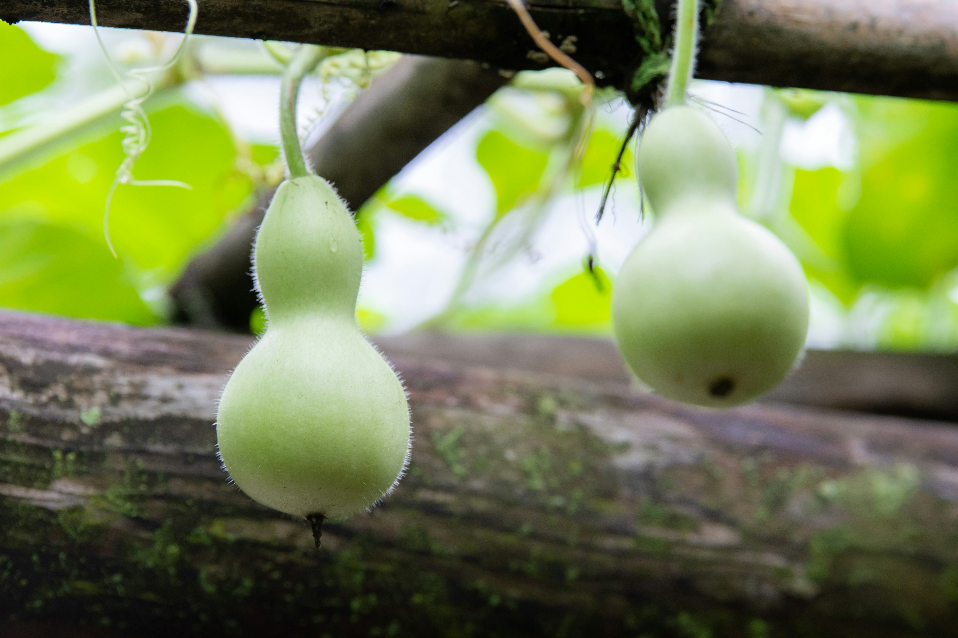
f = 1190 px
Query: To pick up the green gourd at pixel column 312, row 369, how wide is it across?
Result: That'd be about 37 millimetres.
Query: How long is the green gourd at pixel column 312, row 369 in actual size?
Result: 102 millimetres or so.
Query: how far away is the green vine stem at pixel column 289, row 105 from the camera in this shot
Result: The green vine stem at pixel column 289, row 105 sits about 297 millimetres away.
